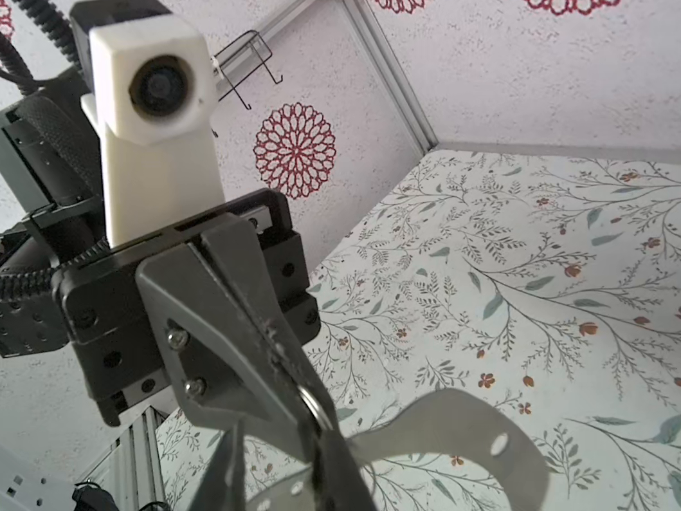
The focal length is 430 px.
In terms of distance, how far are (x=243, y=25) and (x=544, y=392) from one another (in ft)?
2.146

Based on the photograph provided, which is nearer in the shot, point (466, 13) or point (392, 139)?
point (466, 13)

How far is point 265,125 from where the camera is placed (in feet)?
2.494

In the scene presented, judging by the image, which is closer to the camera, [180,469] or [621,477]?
[621,477]

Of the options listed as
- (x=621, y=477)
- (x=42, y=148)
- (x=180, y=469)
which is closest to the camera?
(x=42, y=148)

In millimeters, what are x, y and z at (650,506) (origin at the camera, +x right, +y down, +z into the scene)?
(210, 159, 349)

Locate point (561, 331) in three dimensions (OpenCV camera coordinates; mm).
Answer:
(213, 67, 471)

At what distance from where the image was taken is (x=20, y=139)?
180 millimetres

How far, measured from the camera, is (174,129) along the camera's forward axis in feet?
0.439

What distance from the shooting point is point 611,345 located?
1.429ft

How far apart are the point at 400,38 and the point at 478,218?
35.2 cm

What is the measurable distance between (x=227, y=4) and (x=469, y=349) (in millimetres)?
615

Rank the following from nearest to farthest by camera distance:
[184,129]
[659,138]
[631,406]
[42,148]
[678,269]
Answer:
[184,129], [42,148], [631,406], [678,269], [659,138]

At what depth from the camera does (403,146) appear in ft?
3.001

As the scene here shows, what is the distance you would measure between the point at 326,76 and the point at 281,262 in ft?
2.223

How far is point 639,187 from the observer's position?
1.778 ft

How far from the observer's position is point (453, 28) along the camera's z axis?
2.220 ft

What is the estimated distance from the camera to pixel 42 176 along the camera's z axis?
19.0 centimetres

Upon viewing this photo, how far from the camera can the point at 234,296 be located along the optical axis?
0.139 meters

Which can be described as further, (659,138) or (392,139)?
(392,139)

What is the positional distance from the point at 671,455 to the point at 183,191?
1.273 ft

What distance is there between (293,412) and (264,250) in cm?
8.9

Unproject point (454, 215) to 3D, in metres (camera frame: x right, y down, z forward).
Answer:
(0.169, -0.061, 0.687)
